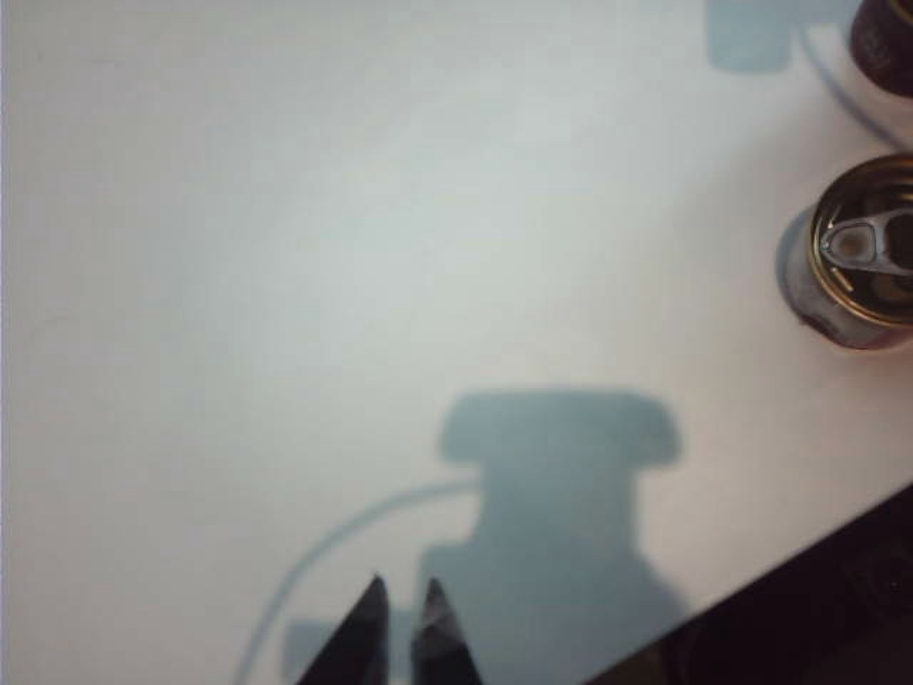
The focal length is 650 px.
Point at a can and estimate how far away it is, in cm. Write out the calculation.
Location: (848, 256)
Endpoints: (846, 173), (846, 346)
Apparent span = 346 - 173 = 173 px
Real span ≈ 5.6 cm
Distance from the camera = focal length · real span / apparent span = 650 · 5.6 / 173 = 21.0 cm
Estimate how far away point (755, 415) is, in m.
0.228
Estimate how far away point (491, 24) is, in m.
0.286
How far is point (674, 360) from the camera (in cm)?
23.9
